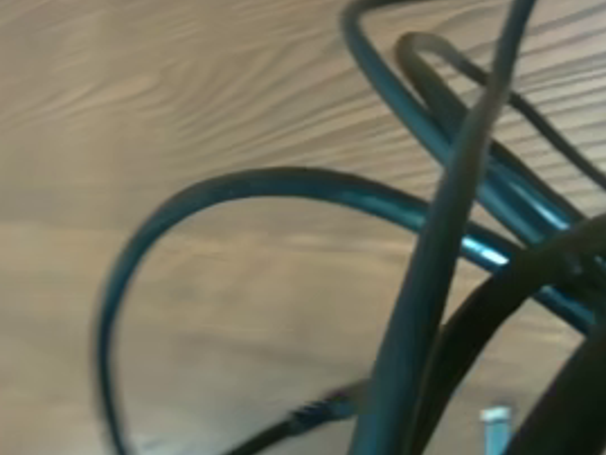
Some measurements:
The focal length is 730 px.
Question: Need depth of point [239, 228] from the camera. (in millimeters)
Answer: roughly 502 mm

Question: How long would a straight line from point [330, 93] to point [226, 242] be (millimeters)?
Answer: roughly 131 mm

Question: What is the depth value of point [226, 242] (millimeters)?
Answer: roughly 511 mm

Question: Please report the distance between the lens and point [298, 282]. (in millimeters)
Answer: roughly 464 mm

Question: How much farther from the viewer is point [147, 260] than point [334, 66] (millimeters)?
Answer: roughly 131 mm

